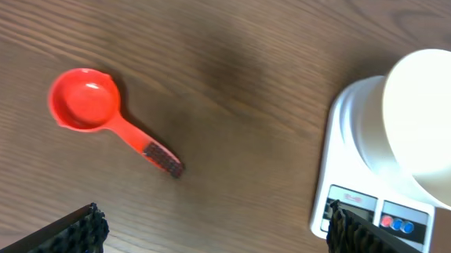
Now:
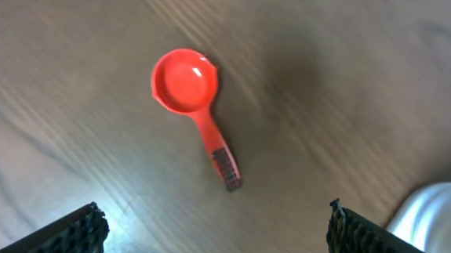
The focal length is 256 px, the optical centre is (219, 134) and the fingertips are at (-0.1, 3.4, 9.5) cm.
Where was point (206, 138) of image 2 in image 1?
[131, 140]
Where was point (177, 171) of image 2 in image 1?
[120, 184]
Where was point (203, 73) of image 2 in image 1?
[100, 85]
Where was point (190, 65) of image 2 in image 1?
[84, 83]
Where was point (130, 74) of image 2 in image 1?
[31, 117]
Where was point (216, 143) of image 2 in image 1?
[143, 141]
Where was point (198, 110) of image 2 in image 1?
[111, 118]
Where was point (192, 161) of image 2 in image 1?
[130, 169]
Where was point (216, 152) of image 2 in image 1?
[147, 149]
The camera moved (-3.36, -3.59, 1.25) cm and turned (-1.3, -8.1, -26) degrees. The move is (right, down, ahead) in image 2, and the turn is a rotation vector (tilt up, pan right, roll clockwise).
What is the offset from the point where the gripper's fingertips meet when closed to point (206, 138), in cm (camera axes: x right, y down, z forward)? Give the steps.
In image 1: (131, 140)
Lens distortion: small
Without the rotation = (131, 140) rotated by (1.3, 8.1, 26) degrees = (176, 104)
Disparity in y = 104 − 138 = -34 px
Pixels from centre = 104 − 134 = -30 px
Depth = (focal length × move down − pixels from centre × move ahead) ÷ disparity = (256 × (-3.59) − (-30) × 1.25) ÷ (-34) = (-919.04 − (-37.5)) ÷ (-34) = -881.54 ÷ (-34) = 25.9 cm
Right of the camera = (x − centre x) × depth ÷ focal length = (206 − 219) × 25.9 ÷ 256 = -1.3 cm
Down from the camera = (y − centre y) × depth ÷ focal length = (138 − 134) × 25.9 ÷ 256 = 0.4 cm
Offset = (right, down, depth) − fingertips = (-1.3, 0.4, 25.9) − (-0.1, 3.4, 9.5) = (-1.2, -3.0, 16.4) cm
Between the fingers? no
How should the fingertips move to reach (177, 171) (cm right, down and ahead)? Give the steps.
In image 1: (120, 184)
Lens distortion: small
Without the rotation = (120, 184) rotated by (1.3, 8.1, 26) degrees = (149, 138)
Disparity in y = 138 − 171 = -33 px
Pixels from centre = 138 − 134 = 4 px
Depth = (focal length × move down − pixels from centre × move ahead) ÷ disparity = (256 × (-3.59) − 4 × 1.25) ÷ (-33) = (-919.04 − 5) ÷ (-33) = -924.04 ÷ (-33) = 28.0 cm
Right of the camera = (x − centre x) × depth ÷ focal length = (177 − 219) × 28.0 ÷ 256 = -4.6 cm
Down from the camera = (y − centre y) × depth ÷ focal length = (171 − 134) × 28.0 ÷ 256 = 4.0 cm
Offset = (right, down, depth) − fingertips = (-4.6, 4.0, 28.0) − (-0.1, 3.4, 9.5) = (-4.5, 0.6, 18.5) cm
Between the fingers? no
